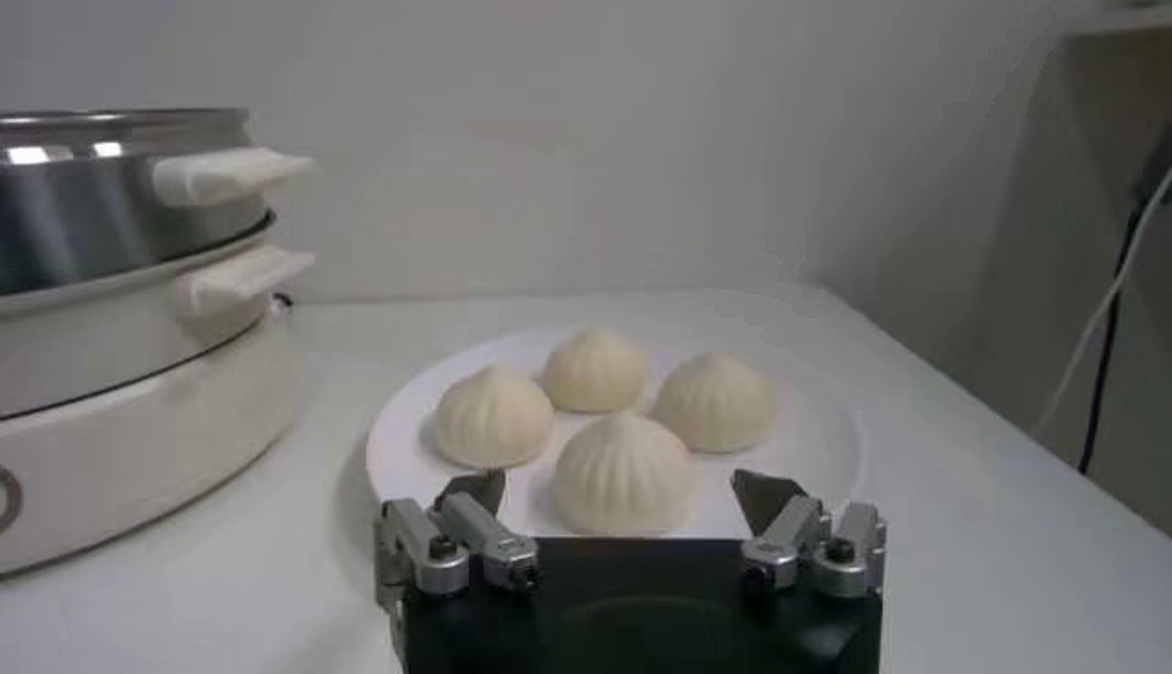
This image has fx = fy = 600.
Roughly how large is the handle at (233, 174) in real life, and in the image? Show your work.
Actual size ~ 9.3 cm
Endpoints: (155, 186), (312, 164)
Apparent size = sqrt((312 - 155)**2 + (186 - 164)**2) = 159 px
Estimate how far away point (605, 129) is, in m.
0.648
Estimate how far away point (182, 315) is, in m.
0.320
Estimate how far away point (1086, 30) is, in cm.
64.5
